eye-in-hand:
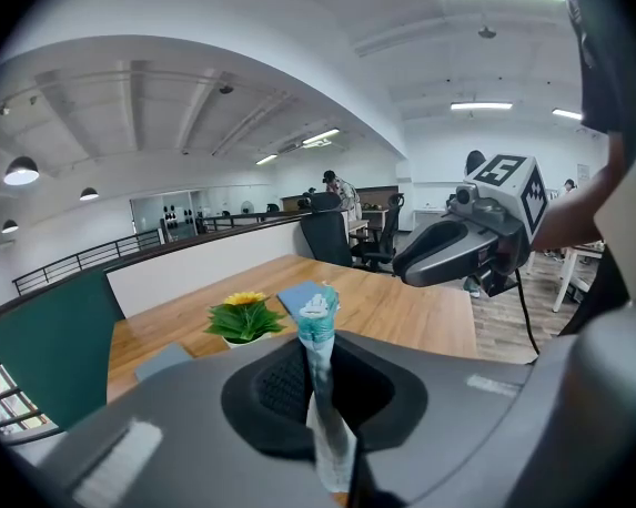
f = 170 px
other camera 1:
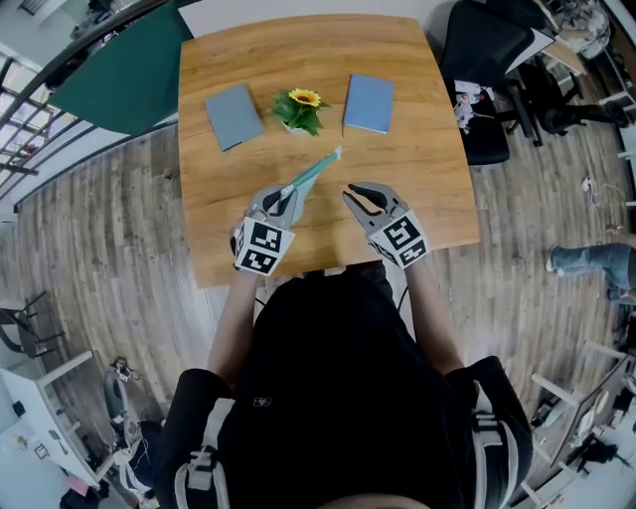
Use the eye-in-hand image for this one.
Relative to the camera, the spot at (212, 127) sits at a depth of 3.15 metres.
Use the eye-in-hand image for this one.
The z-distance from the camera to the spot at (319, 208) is 1.24 metres.
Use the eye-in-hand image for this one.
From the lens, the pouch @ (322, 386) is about 0.09 metres away.
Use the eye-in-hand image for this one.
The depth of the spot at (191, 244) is 0.66 metres.
